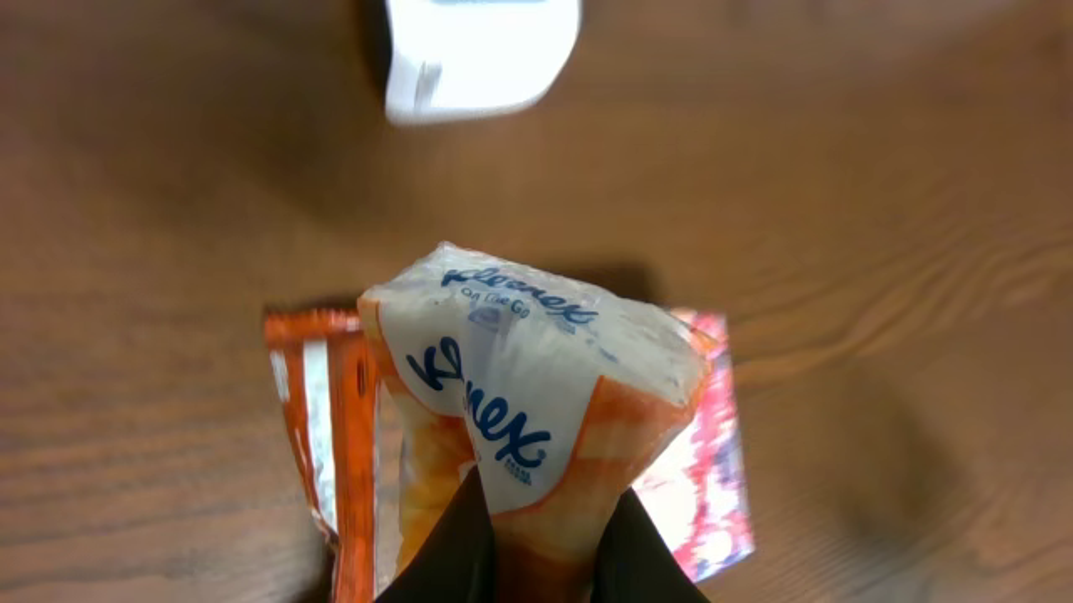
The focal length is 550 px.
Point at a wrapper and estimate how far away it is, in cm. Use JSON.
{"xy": [533, 379], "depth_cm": 7.1}
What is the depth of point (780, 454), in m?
0.356
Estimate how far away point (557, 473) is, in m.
0.070
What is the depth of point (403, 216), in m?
0.264
